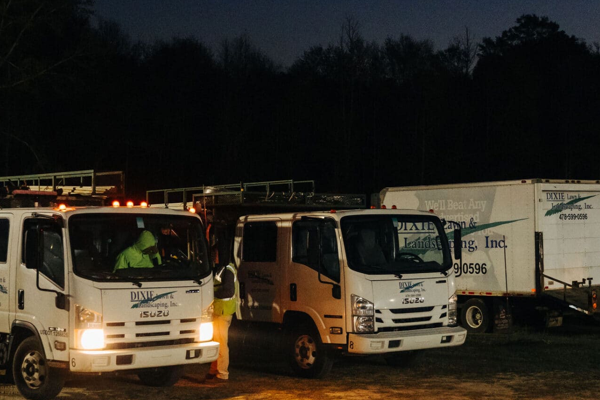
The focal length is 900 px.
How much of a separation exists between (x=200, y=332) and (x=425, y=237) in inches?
140

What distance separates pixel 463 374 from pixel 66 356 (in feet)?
18.1

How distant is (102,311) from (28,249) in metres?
1.15

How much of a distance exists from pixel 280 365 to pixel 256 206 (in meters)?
2.47

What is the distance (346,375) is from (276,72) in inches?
1626

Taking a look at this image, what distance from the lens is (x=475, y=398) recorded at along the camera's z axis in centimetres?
1059

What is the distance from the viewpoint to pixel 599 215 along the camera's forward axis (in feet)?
56.7

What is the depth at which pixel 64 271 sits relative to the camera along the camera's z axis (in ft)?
32.3

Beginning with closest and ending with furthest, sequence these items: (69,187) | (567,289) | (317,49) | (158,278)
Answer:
(158,278), (69,187), (567,289), (317,49)

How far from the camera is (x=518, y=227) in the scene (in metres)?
16.4

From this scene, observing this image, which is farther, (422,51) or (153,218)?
(422,51)

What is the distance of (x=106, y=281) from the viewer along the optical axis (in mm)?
9852

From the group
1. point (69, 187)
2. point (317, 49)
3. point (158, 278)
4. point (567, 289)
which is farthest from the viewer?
point (317, 49)

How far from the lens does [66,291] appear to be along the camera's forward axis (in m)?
9.77

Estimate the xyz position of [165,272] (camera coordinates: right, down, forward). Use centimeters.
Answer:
(-154, 83, 1032)

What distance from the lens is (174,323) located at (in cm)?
1026

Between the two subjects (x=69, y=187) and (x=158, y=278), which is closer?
(x=158, y=278)

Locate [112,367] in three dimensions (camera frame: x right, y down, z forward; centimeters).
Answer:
(-203, 182, 973)

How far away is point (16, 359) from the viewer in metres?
10.6

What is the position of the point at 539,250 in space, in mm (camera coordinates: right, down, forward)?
(4324, 919, 16026)

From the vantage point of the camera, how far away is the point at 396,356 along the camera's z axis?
13.2 m

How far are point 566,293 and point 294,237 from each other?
635cm

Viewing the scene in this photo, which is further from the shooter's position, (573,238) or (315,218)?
(573,238)
